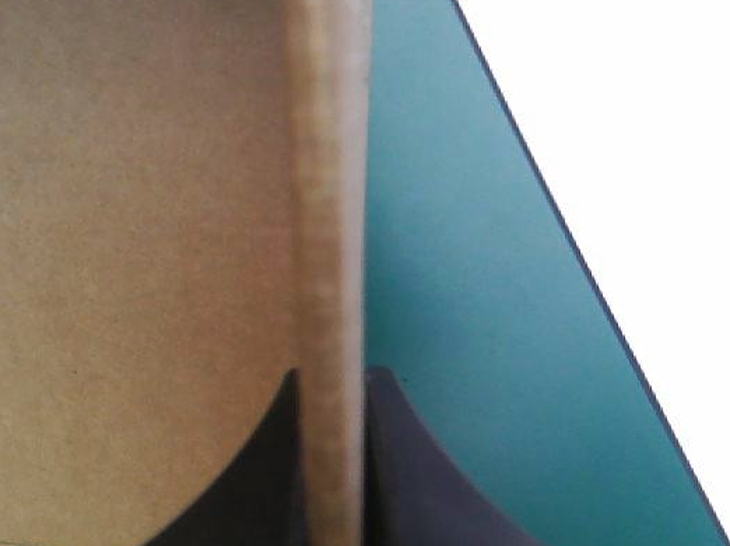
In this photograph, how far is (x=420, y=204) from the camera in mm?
260

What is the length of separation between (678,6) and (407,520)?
26.3 cm

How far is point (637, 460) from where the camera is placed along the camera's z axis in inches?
10.48

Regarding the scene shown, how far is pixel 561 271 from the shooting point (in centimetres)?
26.3

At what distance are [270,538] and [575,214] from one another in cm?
23.1

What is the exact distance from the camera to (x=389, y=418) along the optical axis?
0.331 ft

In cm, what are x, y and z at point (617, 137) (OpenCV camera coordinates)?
(9.9, -5.4, 27.6)

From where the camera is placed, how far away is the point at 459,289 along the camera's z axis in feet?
0.86

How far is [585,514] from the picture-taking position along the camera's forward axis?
10.51 inches

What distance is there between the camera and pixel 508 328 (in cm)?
26.3

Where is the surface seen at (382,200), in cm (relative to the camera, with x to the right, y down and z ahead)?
(0.7, -2.8, 26.0)

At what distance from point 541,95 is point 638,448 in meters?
0.14

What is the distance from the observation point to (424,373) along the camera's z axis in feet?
0.86

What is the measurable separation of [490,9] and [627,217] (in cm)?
9.8

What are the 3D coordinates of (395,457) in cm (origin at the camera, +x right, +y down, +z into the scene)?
(0.4, 2.4, 9.0)

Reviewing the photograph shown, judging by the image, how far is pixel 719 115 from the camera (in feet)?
0.90

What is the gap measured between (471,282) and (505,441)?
0.06 metres
